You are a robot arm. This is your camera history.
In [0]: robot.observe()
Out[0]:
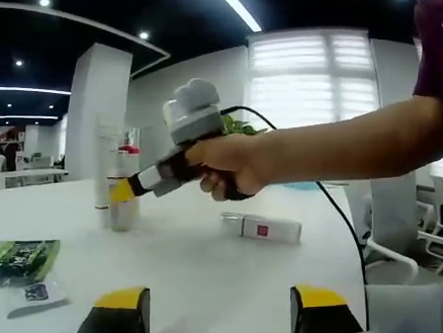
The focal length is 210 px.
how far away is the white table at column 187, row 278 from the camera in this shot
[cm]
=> 17.1
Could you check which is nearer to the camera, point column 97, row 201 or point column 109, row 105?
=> point column 97, row 201
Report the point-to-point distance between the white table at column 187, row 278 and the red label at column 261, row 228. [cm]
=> 13.7
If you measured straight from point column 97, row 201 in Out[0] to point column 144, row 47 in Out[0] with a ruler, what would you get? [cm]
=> 337.9
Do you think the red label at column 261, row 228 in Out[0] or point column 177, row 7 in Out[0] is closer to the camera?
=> red label at column 261, row 228 in Out[0]
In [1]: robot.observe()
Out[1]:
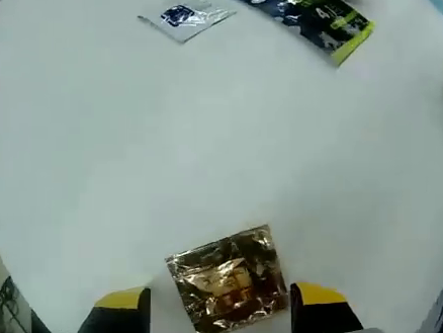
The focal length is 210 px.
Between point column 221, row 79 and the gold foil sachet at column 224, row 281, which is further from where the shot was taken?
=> point column 221, row 79
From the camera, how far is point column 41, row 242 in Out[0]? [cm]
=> 19.0
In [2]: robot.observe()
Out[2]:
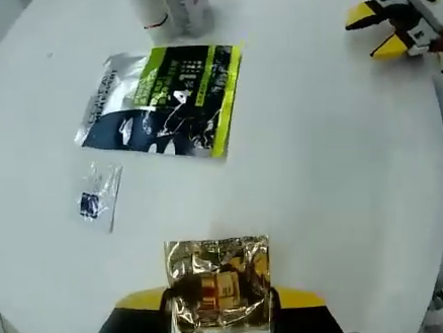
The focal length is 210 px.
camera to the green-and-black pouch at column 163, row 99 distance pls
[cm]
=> 18.3
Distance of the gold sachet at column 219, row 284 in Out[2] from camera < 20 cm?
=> yes
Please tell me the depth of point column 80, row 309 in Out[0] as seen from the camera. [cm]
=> 10.2
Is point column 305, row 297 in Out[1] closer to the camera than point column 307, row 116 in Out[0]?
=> yes
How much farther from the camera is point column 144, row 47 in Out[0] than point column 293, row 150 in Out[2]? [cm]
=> 267.8
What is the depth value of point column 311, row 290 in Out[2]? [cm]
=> 14.2
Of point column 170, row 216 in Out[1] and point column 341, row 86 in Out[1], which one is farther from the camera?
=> point column 341, row 86 in Out[1]
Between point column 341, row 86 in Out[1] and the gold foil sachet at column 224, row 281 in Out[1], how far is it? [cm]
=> 15.8
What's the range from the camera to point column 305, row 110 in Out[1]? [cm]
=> 13.1
